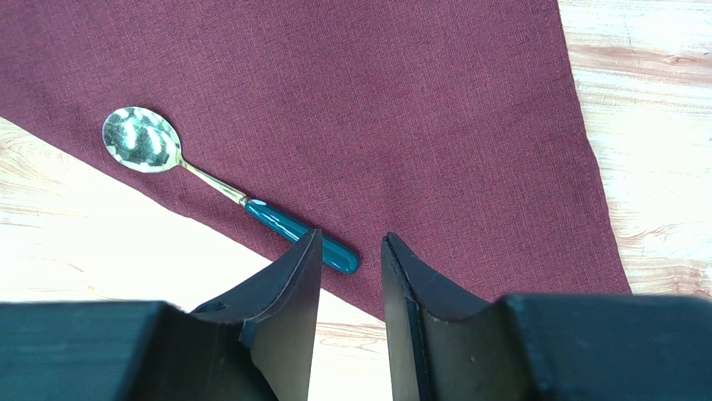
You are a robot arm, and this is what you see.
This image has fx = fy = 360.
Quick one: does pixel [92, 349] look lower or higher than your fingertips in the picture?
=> Pixel [92, 349] is lower in the picture.
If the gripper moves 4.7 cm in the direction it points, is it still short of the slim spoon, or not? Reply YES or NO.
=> YES
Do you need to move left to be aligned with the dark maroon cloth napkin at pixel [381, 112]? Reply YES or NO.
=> NO
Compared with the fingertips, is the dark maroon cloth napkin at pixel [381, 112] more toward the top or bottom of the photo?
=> The dark maroon cloth napkin at pixel [381, 112] is closer to the top edge than the fingertips.
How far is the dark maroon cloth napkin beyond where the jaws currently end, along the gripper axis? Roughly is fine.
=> The dark maroon cloth napkin: 10 cm.
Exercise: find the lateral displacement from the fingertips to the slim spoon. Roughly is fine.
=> Should be 14 cm left.
